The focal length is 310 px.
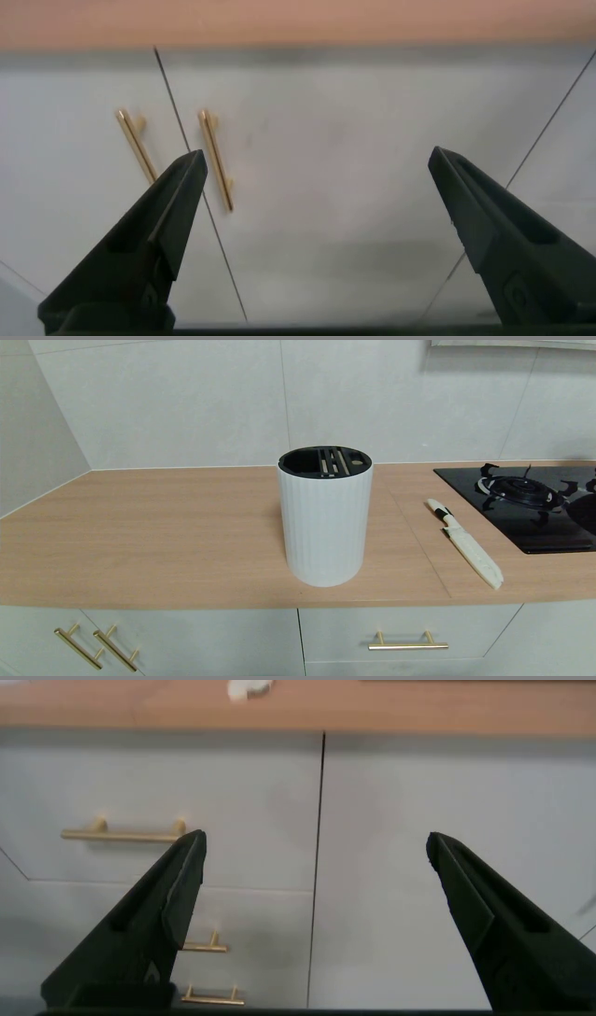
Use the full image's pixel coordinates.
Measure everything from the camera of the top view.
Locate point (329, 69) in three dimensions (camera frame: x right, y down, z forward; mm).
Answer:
(30, -95, 282)

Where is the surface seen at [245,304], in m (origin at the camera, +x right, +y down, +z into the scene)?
(-0.113, 0.296, 0.670)

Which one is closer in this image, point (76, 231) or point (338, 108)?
point (338, 108)

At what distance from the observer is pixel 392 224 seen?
1.504 feet

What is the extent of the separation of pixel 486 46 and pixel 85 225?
55.6cm

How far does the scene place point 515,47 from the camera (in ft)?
0.88

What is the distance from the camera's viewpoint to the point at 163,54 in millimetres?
270

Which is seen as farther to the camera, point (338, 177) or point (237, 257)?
point (237, 257)

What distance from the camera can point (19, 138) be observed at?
0.33 meters

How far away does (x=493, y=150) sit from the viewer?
14.00 inches

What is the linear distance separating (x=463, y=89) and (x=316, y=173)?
0.605ft

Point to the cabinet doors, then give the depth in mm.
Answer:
(354, 186), 399 mm

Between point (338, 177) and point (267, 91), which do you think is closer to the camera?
point (267, 91)

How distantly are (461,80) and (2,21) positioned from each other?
1.337 feet

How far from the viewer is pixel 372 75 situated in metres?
0.29

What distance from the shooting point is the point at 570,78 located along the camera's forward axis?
292mm

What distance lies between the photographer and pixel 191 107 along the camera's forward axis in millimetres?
310

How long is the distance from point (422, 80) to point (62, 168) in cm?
42.5
